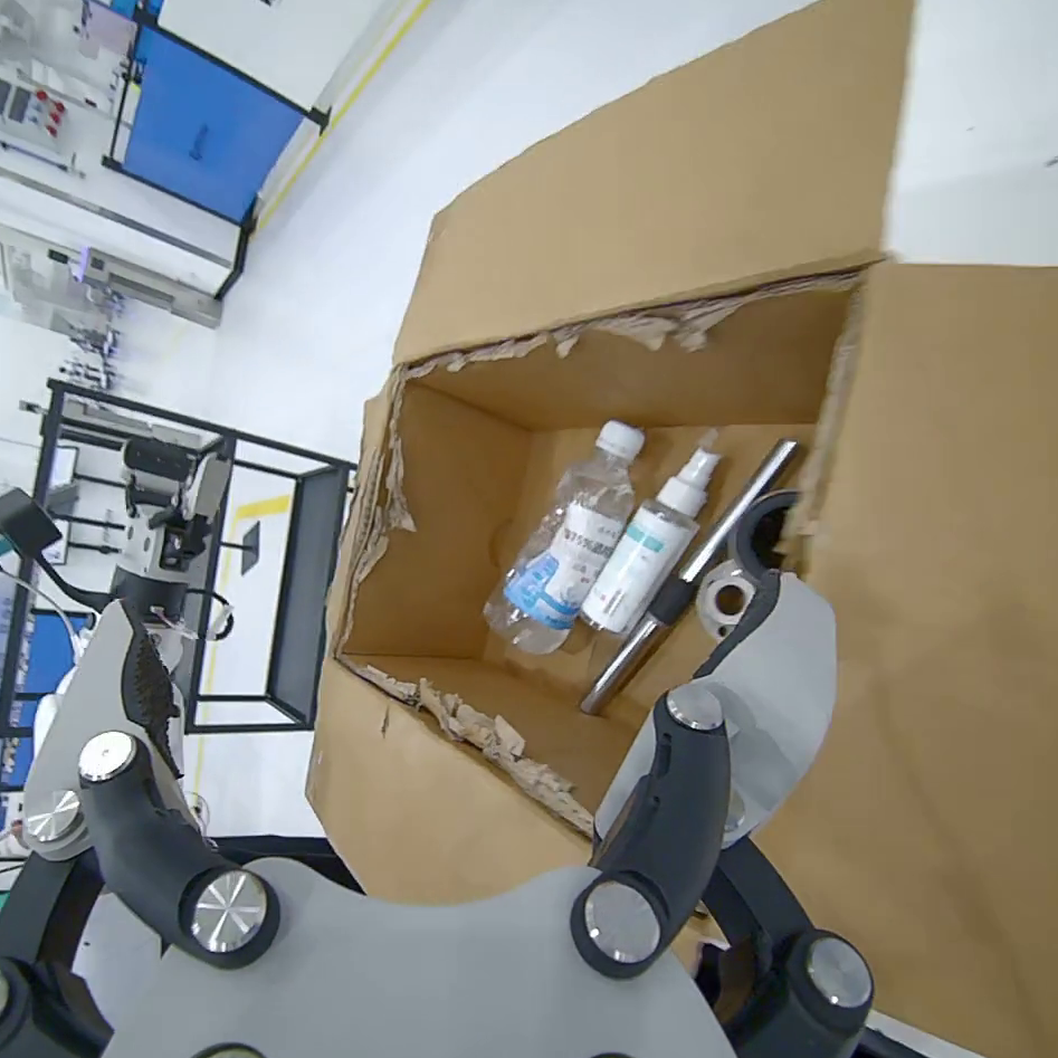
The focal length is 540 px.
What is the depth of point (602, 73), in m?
1.424
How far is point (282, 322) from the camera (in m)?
3.325
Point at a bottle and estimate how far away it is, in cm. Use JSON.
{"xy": [532, 610], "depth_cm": 39.9}
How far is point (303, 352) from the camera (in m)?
2.962
